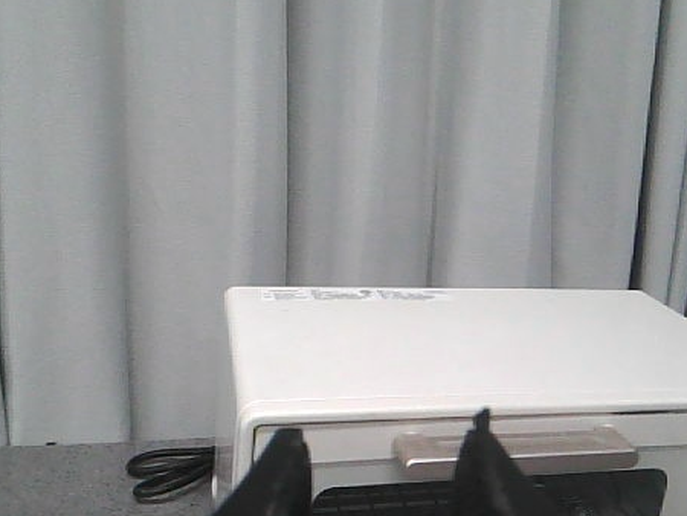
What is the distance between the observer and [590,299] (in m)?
0.596

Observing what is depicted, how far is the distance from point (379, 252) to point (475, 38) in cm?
21.9

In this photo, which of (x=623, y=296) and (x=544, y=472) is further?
(x=623, y=296)

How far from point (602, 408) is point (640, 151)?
1.466ft

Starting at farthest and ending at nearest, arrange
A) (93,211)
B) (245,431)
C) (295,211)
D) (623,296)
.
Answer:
(295,211) → (93,211) → (623,296) → (245,431)

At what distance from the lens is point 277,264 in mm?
720

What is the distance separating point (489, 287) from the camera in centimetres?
76.0

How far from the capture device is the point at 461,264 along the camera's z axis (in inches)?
29.94

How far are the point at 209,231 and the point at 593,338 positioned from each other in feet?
1.196

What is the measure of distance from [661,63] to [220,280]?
0.494 m

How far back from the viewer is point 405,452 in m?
0.386

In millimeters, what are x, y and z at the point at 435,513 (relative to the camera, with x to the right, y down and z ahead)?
(52, 143, 419)

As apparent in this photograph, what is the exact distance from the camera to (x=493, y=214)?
739mm

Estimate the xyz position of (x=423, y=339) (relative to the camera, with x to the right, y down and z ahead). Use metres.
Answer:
(0.052, 0.053, 0.489)

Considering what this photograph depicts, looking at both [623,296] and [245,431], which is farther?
[623,296]

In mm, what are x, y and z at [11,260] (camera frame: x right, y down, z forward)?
(-280, 2, 658)

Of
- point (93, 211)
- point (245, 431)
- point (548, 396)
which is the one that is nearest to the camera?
point (245, 431)

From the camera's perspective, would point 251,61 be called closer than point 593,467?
No

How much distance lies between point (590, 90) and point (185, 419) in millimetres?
525

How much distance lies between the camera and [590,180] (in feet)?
2.579

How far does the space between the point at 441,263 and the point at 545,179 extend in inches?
5.30

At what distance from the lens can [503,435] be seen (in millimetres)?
408

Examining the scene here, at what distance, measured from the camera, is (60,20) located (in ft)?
2.020
